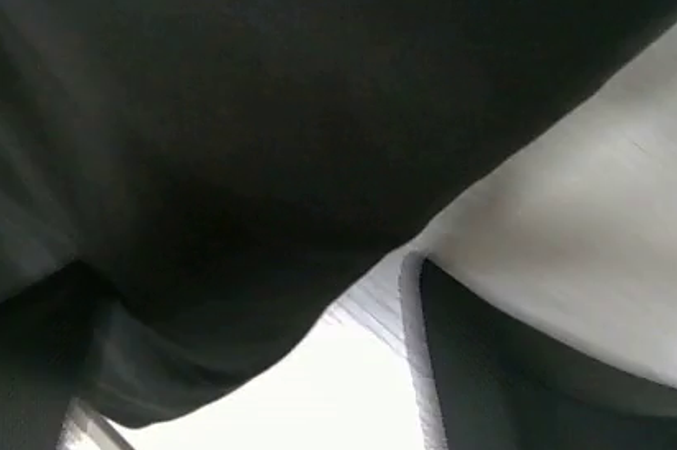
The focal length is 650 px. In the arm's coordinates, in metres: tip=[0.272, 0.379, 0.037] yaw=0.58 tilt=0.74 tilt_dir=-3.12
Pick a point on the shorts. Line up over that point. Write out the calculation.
Shorts: at (252, 82)
Going straight down, the gripper lands at: (257, 262)
Gap right in the picture: about -0.001 m
Gap up in the picture: about 0.044 m
Picture right, in the arm's axes = (cos(yaw), sin(yaw)) = (cos(0.58), sin(0.58)) = (0.836, 0.548)
Picture up, in the arm's axes = (-sin(yaw), cos(yaw)) = (-0.548, 0.836)
Move = gap right * picture right + gap up * picture up = -0.001 * (0.836, 0.548) + 0.044 * (-0.548, 0.836) = (-0.025, 0.036) m
Target = tip + move = (0.272, 0.379) + (-0.025, 0.036) = (0.247, 0.415) m
Distance to move = sqrt((-0.025)^2 + 0.036^2) = 0.044 m
Lined up to begin with (within 0.02 m)? 0.044 >= 0.02, so no
